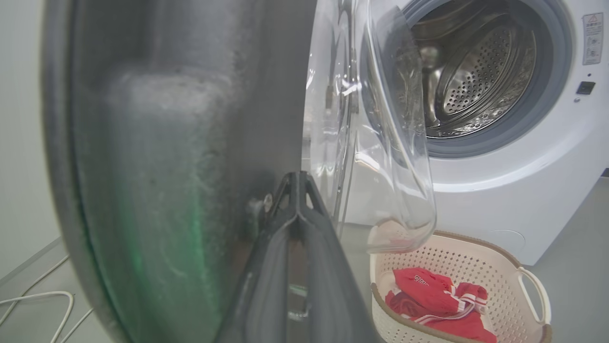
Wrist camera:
Operator: Estimate the true distance between the spot at 46,302 and the spot at 539,109. Tell me briefly.
Robot: They're about 127.6 centimeters apart.
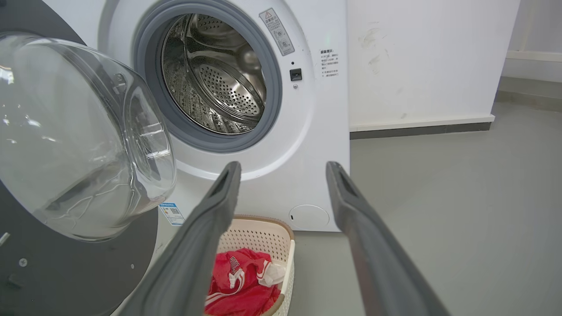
Operator: Estimate the true distance between the spot at 200,238 and the spot at 170,120. Tell me briefly.
Robot: They're about 54.7 centimeters apart.
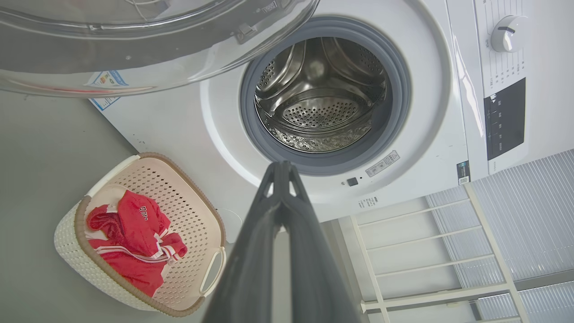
Operator: Estimate the true distance between the spot at 180,259 and the grey floor at 45,148. Tell me briefly.
Robot: They're about 37.6 centimeters apart.
